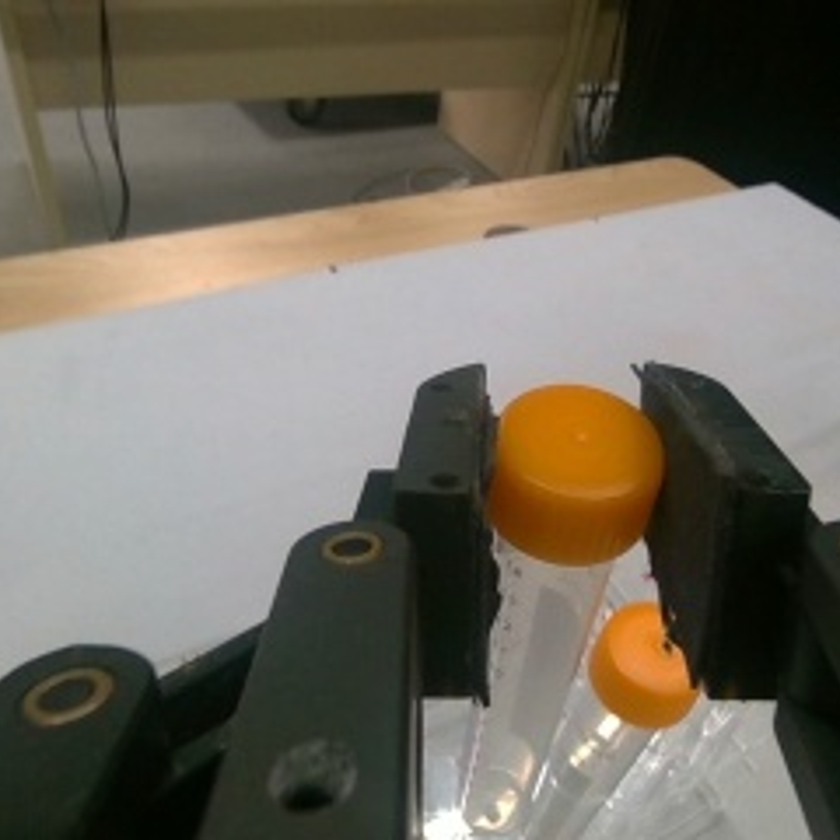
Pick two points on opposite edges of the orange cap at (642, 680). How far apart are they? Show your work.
Actual size ≈ 2.1 cm
Edges: (611, 617), (666, 727)
Apparent size = √((666 - 611)² + (727 - 617)²) = 123 px
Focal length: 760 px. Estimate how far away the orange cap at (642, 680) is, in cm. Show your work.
Depth = focal length · actual size / apparent size = 760 · 2.1 / 123 = 13.0 cm
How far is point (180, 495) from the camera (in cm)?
30.0
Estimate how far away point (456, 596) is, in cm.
7.9
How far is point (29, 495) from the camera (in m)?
0.289
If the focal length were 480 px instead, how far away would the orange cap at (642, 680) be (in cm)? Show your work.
Depth = focal length · actual size / apparent size = 480 · 2.1 / 123 = 8.2 cm
